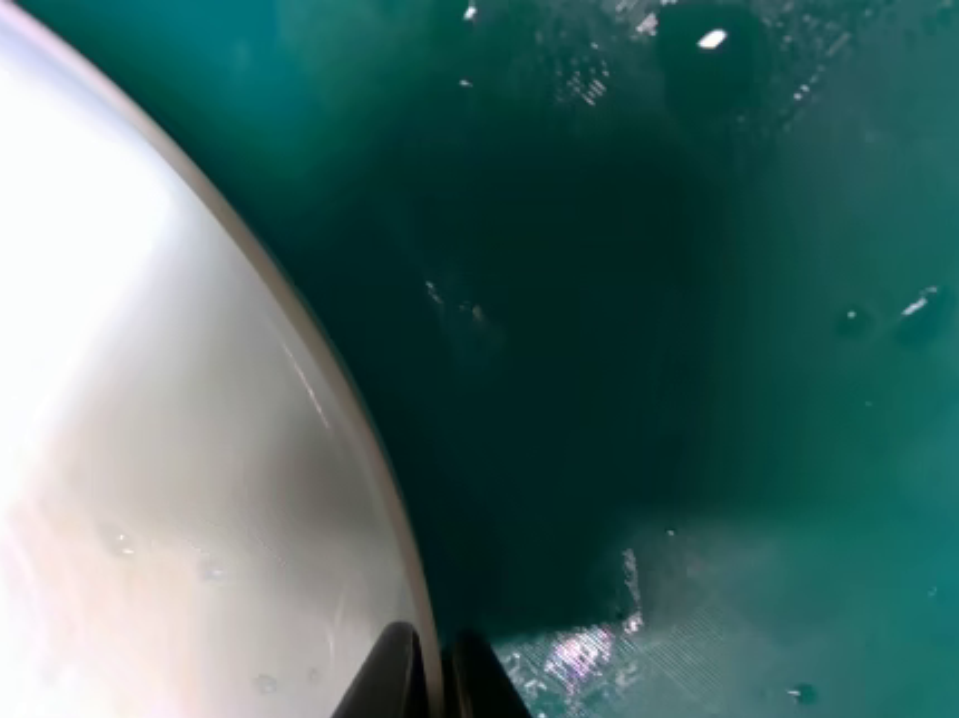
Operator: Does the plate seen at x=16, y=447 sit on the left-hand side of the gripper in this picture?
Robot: yep
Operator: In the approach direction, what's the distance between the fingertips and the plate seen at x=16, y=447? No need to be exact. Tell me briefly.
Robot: Approximately 2 centimeters.
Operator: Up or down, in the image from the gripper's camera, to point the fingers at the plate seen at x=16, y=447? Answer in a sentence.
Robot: Head up to aim at the plate seen at x=16, y=447.
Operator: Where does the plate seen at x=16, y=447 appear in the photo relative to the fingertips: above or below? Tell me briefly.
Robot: The plate seen at x=16, y=447 appears above the fingertips in the photo.
